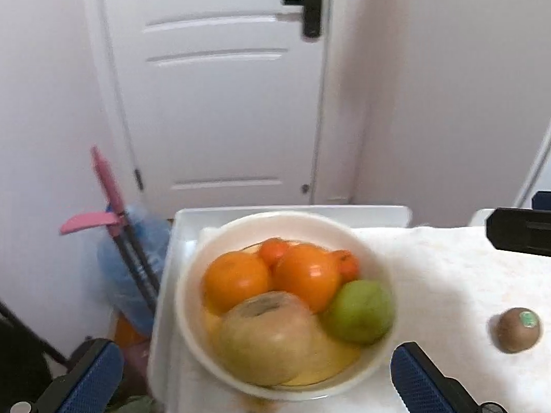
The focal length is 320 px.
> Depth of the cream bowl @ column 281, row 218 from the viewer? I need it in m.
0.336 m
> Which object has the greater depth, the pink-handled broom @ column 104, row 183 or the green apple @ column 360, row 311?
the pink-handled broom
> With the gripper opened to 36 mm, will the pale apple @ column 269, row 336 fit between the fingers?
no
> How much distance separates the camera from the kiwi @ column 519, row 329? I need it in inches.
9.1 in
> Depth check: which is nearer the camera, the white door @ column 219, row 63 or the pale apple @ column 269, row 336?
the pale apple
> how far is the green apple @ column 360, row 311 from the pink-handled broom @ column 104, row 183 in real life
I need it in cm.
36.0 cm
